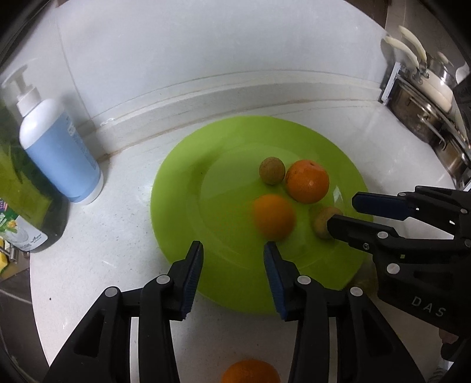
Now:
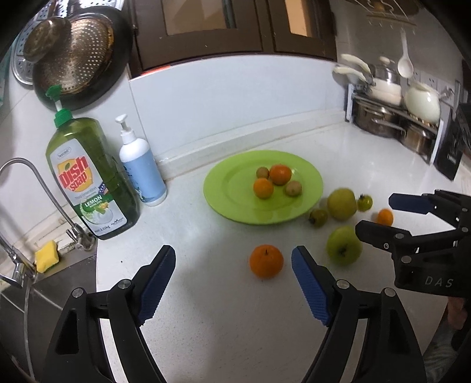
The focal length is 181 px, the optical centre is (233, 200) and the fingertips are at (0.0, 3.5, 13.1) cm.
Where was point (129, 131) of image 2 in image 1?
[28, 92]
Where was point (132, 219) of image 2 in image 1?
[55, 230]
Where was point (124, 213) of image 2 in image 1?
[39, 228]
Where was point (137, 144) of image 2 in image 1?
[37, 115]
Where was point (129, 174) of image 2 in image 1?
[37, 165]
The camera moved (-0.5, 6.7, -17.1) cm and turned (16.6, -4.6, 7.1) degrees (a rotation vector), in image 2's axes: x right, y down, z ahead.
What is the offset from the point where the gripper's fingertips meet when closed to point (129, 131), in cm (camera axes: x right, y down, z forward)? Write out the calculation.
Same point in image 1: (28, 92)
Lens distortion: too large to triangulate
Depth ~ 25.8 cm
Right of the camera ~ -17.7 cm
Down from the camera ~ -11.9 cm
Offset = (right, down, depth) - fingertips = (-17.7, -11.9, 25.8) - (0.0, 3.5, 13.1) = (-17.7, -15.4, 12.7) cm
Between the fingers? no
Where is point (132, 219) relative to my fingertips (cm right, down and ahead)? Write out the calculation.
Same point in image 1: (55, 230)
Lens distortion: too large to triangulate
Depth ~ 30.3 cm
Right of the camera ~ -19.1 cm
Down from the camera ~ 3.5 cm
Offset = (right, down, depth) - fingertips = (-19.1, 3.5, 30.3) - (0.0, 3.5, 13.1) = (-19.1, 0.0, 17.2) cm
Between the fingers? no
